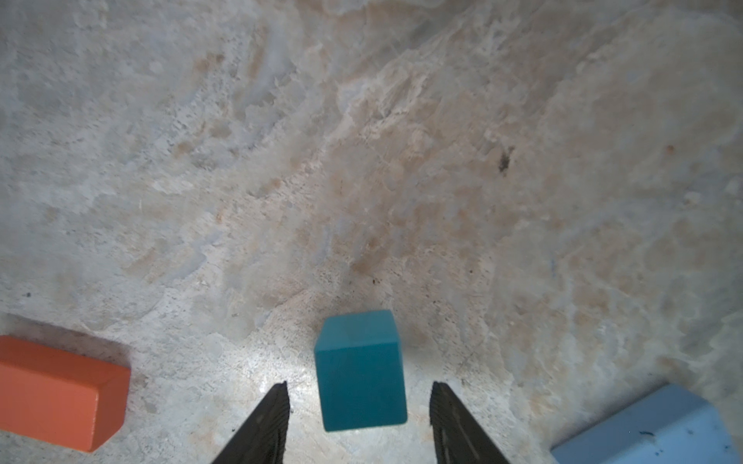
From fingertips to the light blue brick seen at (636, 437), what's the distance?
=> Close to 11.9 cm.
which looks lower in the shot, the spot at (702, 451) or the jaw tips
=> The spot at (702, 451) is lower in the shot.
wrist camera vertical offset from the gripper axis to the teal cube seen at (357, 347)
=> Go 2.1 cm up.
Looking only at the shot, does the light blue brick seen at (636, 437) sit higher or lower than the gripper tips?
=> The light blue brick seen at (636, 437) is lower in the shot.
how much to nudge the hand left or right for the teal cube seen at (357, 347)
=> Around 0.1 cm right.
